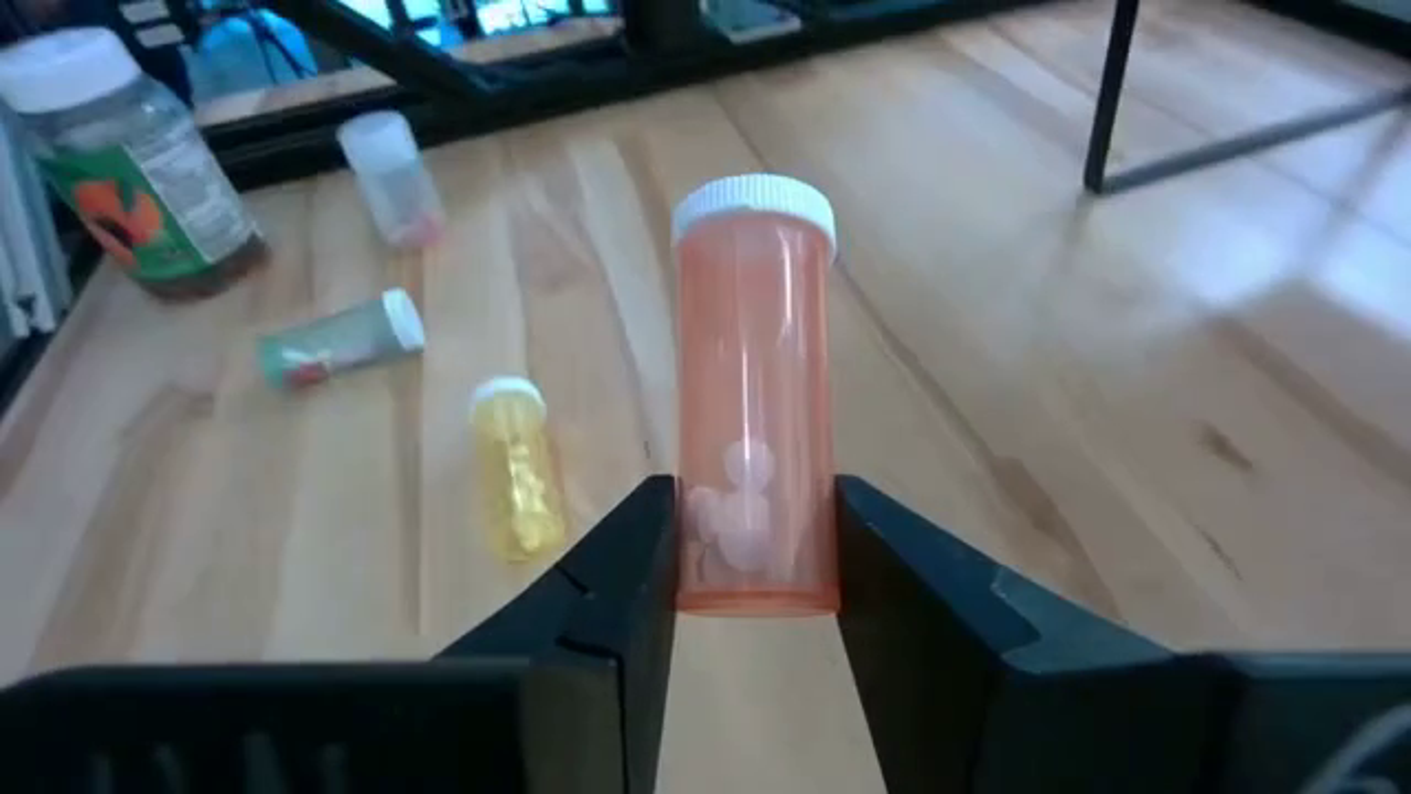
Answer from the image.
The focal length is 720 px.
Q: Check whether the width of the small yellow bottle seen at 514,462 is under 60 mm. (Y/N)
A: Y
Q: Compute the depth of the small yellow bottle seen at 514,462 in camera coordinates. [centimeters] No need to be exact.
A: about 25 cm
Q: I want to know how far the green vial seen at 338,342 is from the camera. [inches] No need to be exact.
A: about 12 in
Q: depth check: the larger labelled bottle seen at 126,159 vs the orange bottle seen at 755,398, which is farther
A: the larger labelled bottle
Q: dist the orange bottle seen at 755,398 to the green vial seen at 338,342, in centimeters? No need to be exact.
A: about 26 cm
